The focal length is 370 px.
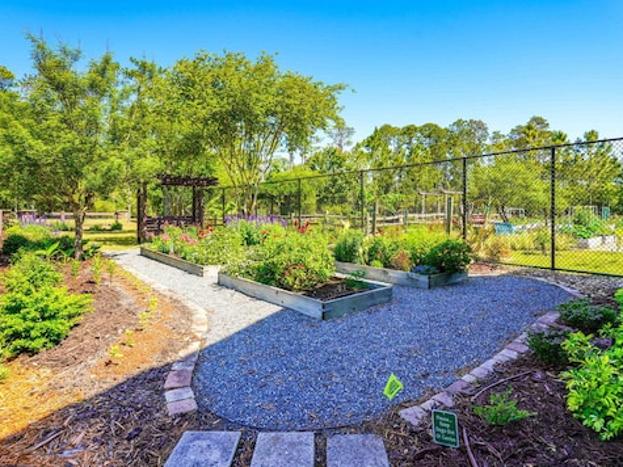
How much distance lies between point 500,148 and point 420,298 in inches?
1213

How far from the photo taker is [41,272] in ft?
15.0

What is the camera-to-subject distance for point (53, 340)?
345cm

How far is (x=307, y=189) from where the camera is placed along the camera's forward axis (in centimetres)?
2299

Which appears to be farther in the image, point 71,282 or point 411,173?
point 411,173

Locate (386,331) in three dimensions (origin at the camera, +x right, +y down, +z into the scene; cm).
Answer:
(77, 99, 369)

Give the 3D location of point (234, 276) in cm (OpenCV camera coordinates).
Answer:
(-121, 68, 602)

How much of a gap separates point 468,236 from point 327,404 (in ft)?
21.9

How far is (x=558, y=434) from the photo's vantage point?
1.72 meters

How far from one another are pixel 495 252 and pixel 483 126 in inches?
1434

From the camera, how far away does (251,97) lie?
11902 millimetres

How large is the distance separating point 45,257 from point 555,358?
8.13 m

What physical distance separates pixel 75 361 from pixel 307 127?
11.0 meters

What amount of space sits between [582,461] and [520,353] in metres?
1.39

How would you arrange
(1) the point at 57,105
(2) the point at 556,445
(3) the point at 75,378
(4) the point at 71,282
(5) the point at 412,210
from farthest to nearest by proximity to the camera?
(5) the point at 412,210 → (1) the point at 57,105 → (4) the point at 71,282 → (3) the point at 75,378 → (2) the point at 556,445

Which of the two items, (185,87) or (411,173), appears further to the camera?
(411,173)

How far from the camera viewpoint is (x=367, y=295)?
459 cm

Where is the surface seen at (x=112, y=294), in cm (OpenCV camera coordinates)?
(-258, 79, 504)

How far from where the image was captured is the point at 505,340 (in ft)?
10.8

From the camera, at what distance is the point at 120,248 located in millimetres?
11781

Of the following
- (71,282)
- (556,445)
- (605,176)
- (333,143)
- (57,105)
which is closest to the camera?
(556,445)

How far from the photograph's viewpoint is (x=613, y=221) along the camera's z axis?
10.0 metres

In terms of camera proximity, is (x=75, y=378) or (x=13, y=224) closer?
(x=75, y=378)
